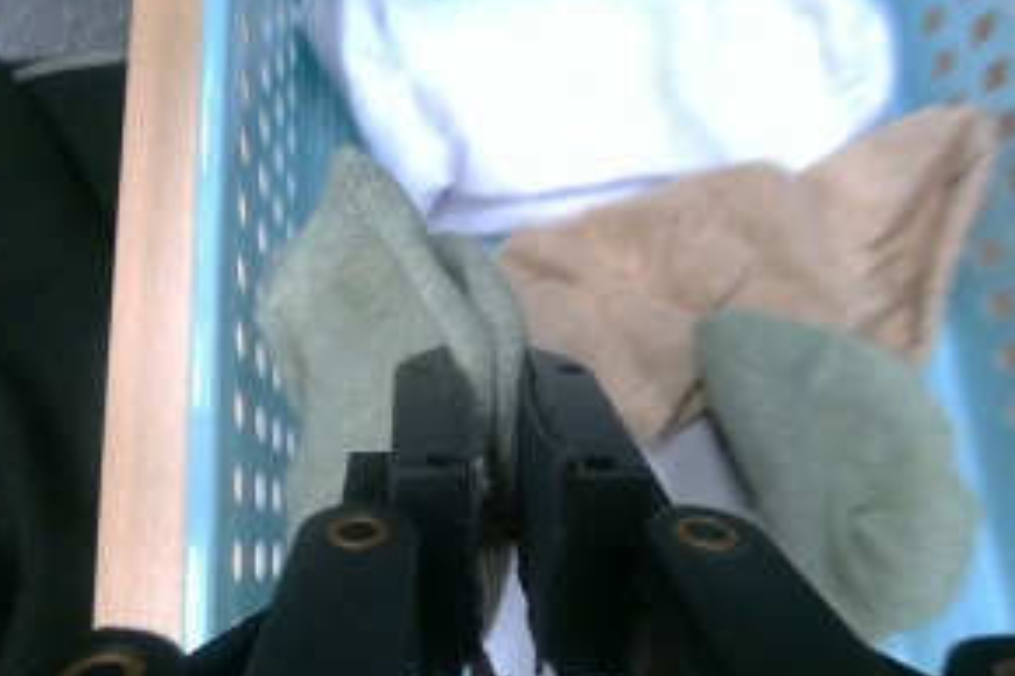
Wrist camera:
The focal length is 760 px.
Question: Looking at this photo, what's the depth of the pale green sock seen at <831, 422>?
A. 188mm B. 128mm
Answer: A.

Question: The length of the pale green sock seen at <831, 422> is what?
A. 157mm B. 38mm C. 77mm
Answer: C.

